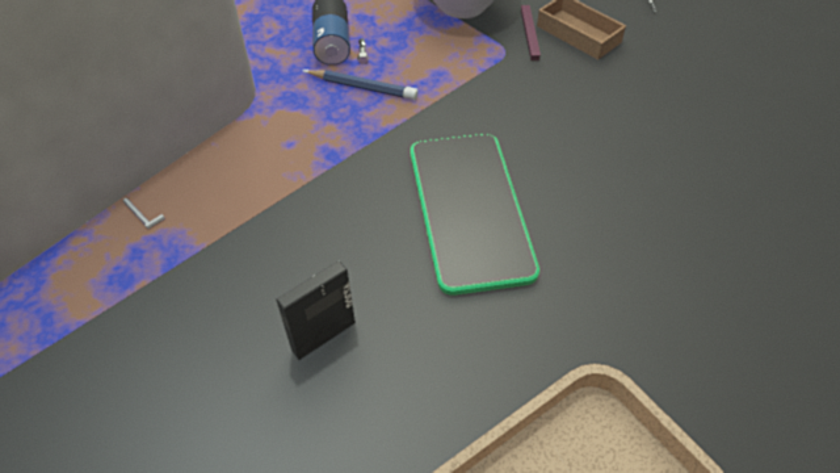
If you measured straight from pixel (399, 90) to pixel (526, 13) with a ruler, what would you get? About 163 millimetres.
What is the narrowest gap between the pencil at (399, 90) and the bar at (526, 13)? About 112 millimetres.
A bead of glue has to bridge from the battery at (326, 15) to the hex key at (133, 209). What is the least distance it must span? About 200 millimetres.
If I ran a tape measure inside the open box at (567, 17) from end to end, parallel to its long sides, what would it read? About 68 millimetres.
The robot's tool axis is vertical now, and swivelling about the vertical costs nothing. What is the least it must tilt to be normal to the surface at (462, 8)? About 56°.
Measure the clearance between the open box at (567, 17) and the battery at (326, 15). About 176 millimetres.
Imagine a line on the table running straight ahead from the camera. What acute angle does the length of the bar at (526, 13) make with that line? About 1°.
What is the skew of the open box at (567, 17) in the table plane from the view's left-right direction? About 46°.
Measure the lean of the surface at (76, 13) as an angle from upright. About 0°.
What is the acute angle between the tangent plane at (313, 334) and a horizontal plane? About 90°.
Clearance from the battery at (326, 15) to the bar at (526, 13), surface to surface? About 161 millimetres.
